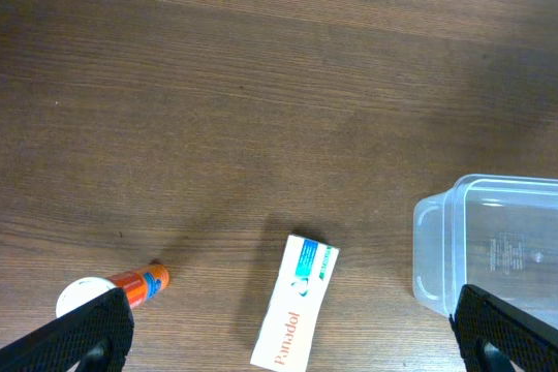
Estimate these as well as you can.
Suppose the white cap @ (90, 287) was the goal and the gripper had been traveling to the right as the camera sees it. Has it overshot or stopped short?
Overshot.

Would pulling the white cap @ (90, 287) to the right bring it closer to the centre of the photo?
Yes.

